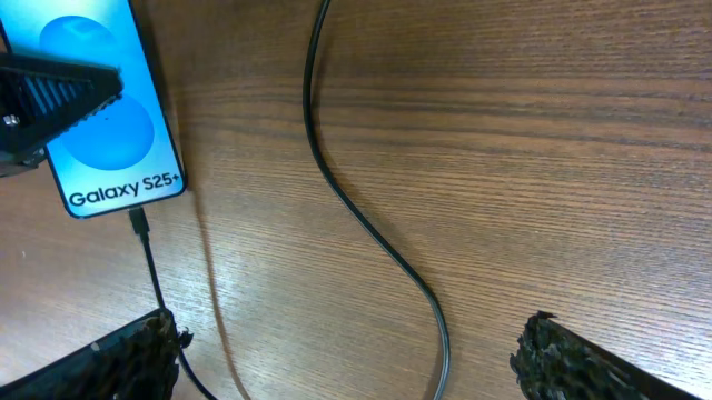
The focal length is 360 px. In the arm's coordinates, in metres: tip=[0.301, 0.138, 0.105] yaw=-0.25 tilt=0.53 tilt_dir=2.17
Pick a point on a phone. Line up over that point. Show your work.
Phone: pixel (115, 162)
Going straight down, the gripper lands at: (437, 245)
Gap right in the image: about -0.217 m
Gap up in the image: about 0.046 m
Image right, in the arm's axes = (cos(yaw), sin(yaw)) = (cos(-0.25), sin(-0.25)) = (0.969, -0.247)
Image up, in the arm's axes = (-sin(yaw), cos(yaw)) = (0.247, 0.969)
Move = gap right * image right + gap up * image up = -0.217 * (0.969, -0.247) + 0.046 * (0.247, 0.969) = (-0.199, 0.098) m
Goal = tip + move = (0.301, 0.138) + (-0.199, 0.098) = (0.102, 0.236) m
Distance to move = sqrt((-0.199)^2 + 0.098^2) = 0.222 m
Lined up before moving (within 0.02 m)? 0.222 >= 0.02, so no
